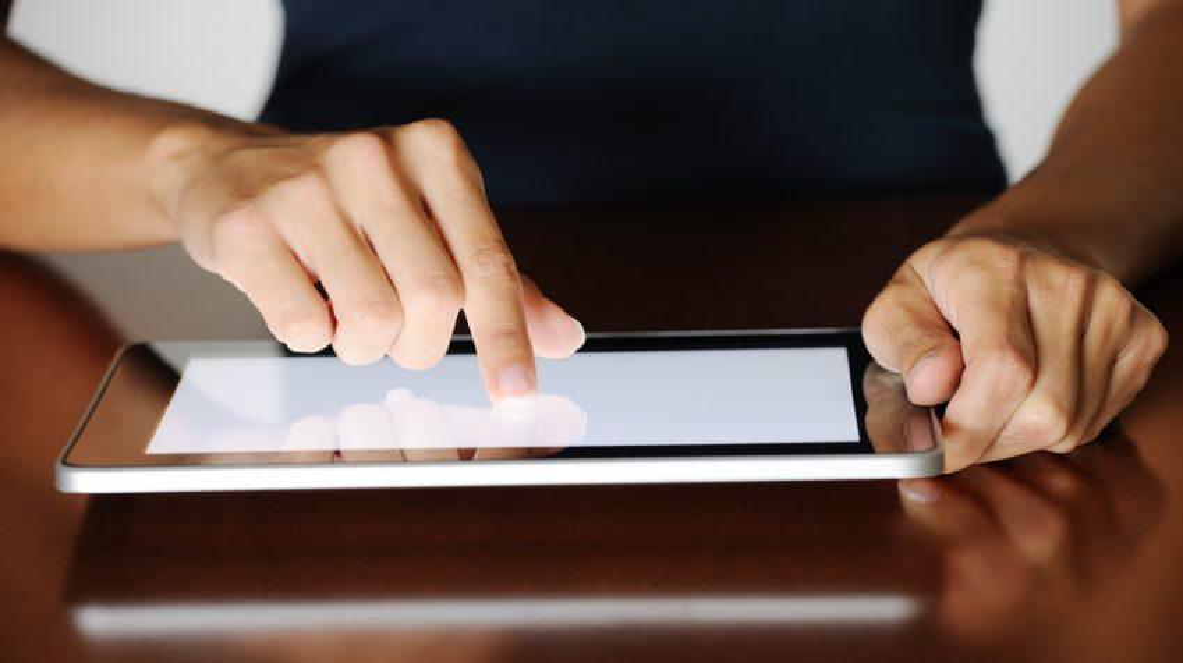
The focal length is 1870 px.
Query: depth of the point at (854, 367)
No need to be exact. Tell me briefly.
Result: Its depth is about 55 centimeters.
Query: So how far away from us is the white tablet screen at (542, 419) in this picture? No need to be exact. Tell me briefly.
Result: Its depth is about 52 centimeters.
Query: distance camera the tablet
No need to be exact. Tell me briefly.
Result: The camera is 51 centimeters from the tablet.
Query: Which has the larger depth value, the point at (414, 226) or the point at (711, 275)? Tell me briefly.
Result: Farther: the point at (711, 275)
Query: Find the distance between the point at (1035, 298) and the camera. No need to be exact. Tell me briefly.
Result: It's about 53 centimeters away.
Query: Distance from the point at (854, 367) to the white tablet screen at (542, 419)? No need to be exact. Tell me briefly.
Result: Approximately 10 centimeters.
